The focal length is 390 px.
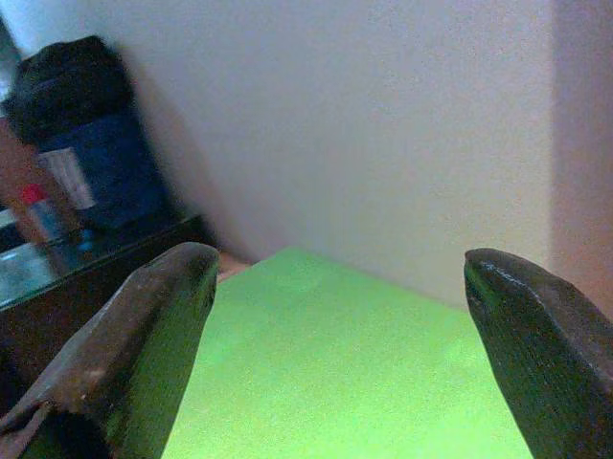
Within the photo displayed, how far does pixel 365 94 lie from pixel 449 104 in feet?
0.372

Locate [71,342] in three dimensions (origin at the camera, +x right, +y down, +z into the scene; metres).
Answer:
(-0.039, 0.018, 0.063)

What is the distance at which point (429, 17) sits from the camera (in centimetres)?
37.6

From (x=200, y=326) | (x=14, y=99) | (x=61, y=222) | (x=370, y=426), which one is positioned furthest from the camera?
(x=61, y=222)

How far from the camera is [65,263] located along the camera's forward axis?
948 mm

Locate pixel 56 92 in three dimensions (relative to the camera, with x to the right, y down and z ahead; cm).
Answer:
(-59.8, -32.9, 91.0)

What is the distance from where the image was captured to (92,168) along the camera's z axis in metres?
1.020

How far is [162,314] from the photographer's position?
69mm

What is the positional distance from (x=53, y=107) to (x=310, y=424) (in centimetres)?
94.6

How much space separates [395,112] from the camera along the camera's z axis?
1.520 feet

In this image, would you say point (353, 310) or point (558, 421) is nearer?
point (558, 421)

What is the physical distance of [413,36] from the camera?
0.398 m

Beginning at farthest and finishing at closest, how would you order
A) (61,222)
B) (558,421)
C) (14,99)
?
1. (61,222)
2. (14,99)
3. (558,421)

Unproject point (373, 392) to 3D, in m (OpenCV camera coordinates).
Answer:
(0.070, 0.177, 0.427)

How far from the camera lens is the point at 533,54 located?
329mm

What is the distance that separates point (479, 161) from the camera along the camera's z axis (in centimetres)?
41.6

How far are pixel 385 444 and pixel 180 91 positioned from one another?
2.545 feet

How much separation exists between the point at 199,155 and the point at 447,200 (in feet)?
2.105

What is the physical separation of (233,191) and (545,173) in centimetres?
66.1

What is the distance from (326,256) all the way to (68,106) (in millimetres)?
750

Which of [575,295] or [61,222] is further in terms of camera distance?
[61,222]

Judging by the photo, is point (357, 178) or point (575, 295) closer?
point (575, 295)

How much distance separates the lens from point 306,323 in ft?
1.810
